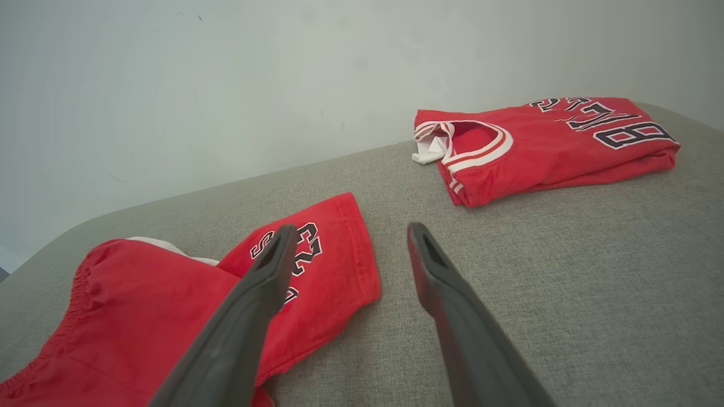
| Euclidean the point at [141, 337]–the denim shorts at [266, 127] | denim shorts not found |
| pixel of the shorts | [141, 306] |
